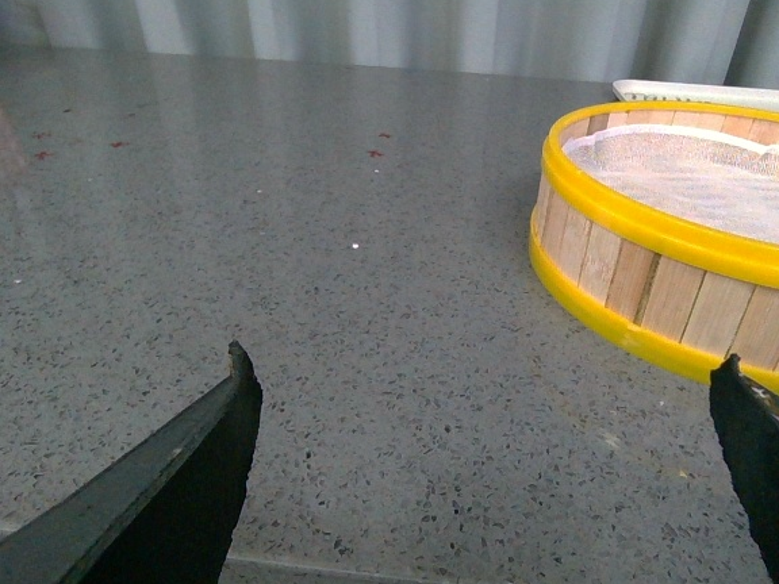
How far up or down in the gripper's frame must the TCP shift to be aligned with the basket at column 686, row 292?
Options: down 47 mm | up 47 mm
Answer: down 47 mm
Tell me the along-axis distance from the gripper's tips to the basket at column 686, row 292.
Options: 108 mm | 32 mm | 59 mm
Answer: 108 mm
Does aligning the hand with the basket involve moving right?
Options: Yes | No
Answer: Yes
